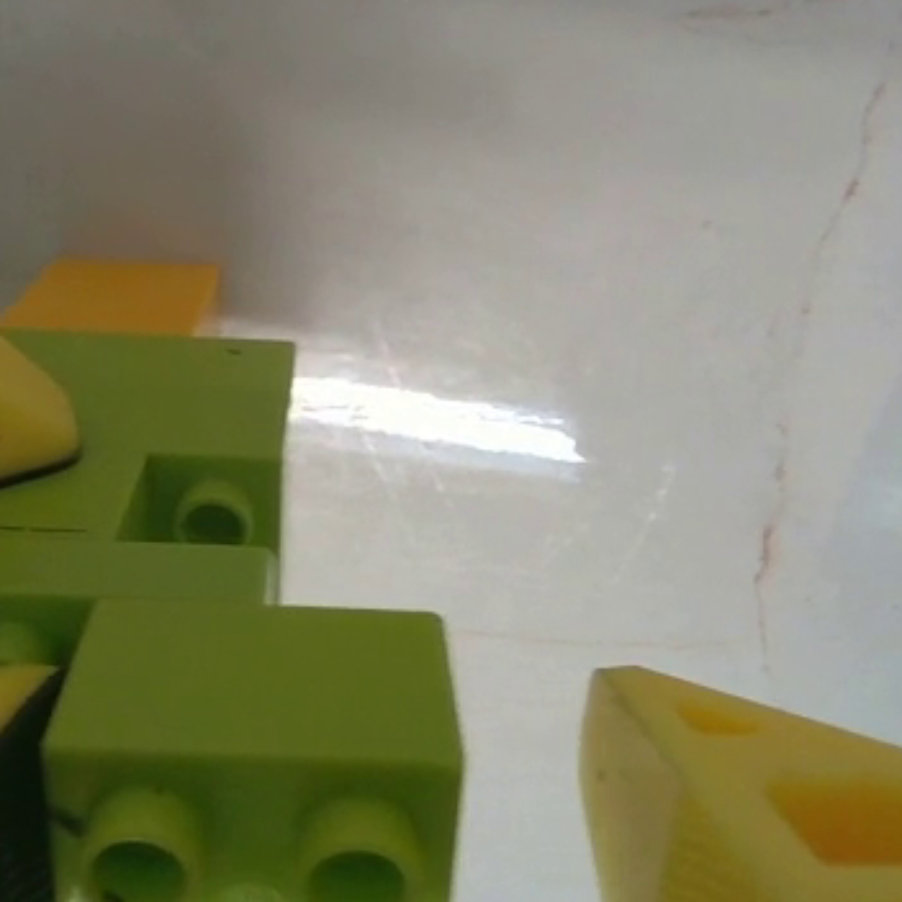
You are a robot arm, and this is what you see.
Input: how to center the jaws on the long lime-green brick at (178, 412)? left or right, up or down, how much
A rough figure will do.
Output: Left 0.02 m; up 0.01 m.
Input: Moving forward 0.09 m along where it's aimed, does the hand stay short of the long lime-green brick at (178, 412)?
[A] Yes
[B] No
Output: B
Input: The lime-green block at (253, 764): nearer than 0.04 m to the end effector's fingertips?
[A] No
[B] Yes
Output: B
